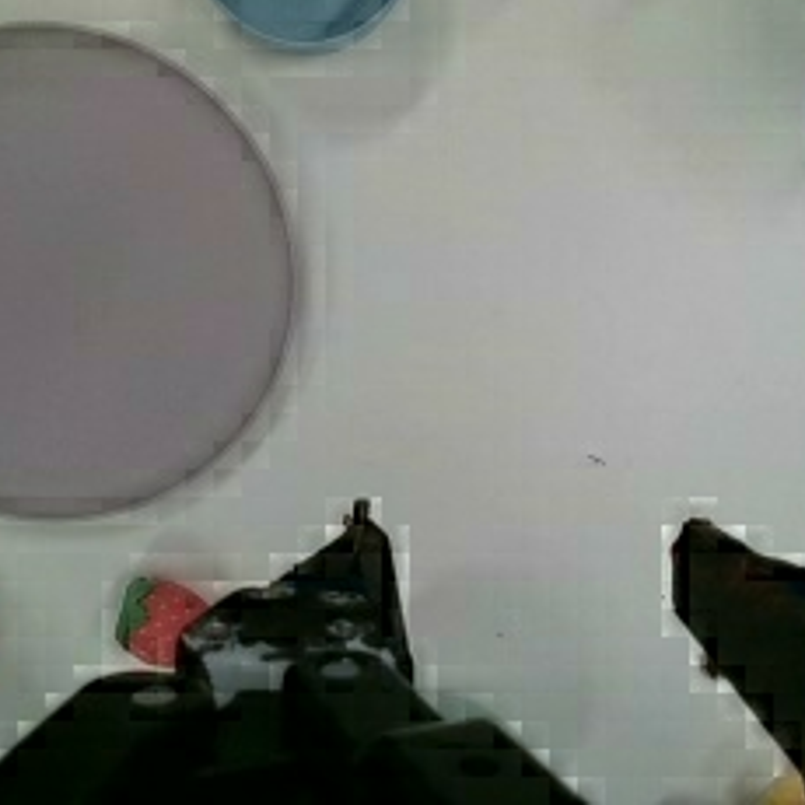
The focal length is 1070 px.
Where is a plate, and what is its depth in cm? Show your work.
Position in the image: (43, 271)
Edges: (47, 26), (47, 516)
Size in pixels = 516 - 26 = 490 px
True size ≈ 22.9 cm
Distance from the camera = focal length · true size / size in pixels = 1070 · 22.9 / 490 = 50.0 cm
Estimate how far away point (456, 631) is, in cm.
53.8
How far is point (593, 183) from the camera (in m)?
0.537
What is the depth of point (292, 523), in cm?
53.5
